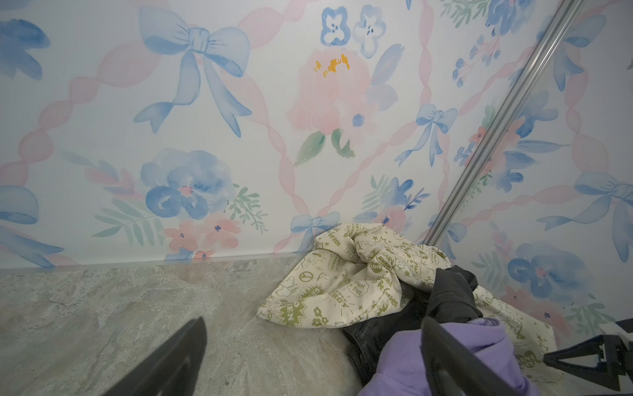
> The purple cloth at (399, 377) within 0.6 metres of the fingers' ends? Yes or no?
yes
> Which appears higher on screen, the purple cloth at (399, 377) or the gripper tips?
the gripper tips
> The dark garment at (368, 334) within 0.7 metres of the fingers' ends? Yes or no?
yes
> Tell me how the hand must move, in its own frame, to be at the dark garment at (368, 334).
right: 0.099 metres, down: 0.268 metres, forward: 0.181 metres
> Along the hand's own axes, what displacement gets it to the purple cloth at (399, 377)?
right: 0.127 metres, down: 0.259 metres, forward: 0.115 metres
